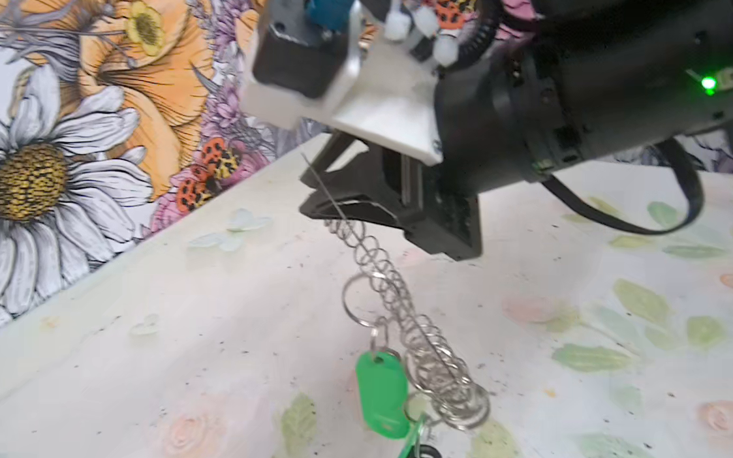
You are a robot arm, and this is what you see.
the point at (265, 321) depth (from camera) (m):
0.442
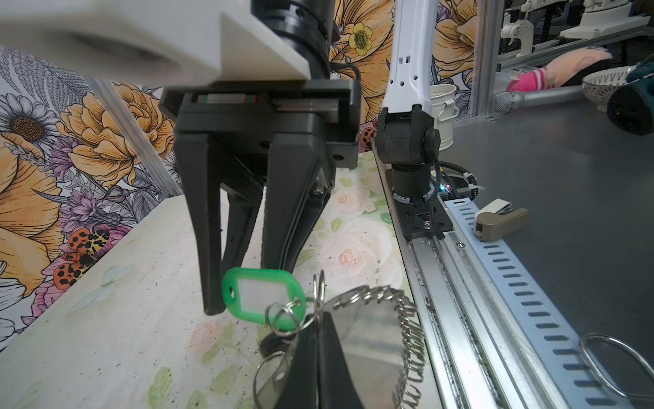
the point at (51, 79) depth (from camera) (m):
0.587
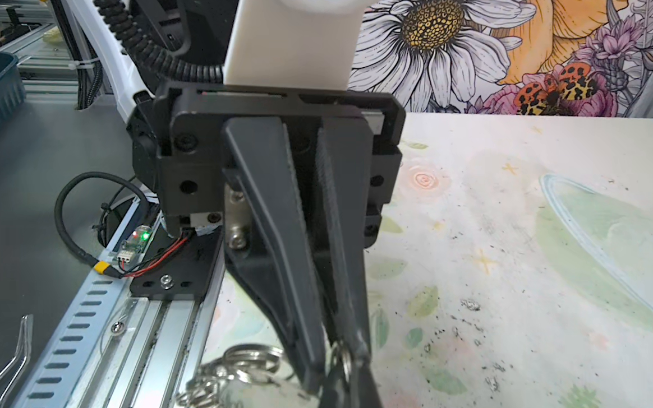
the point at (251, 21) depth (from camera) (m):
0.123
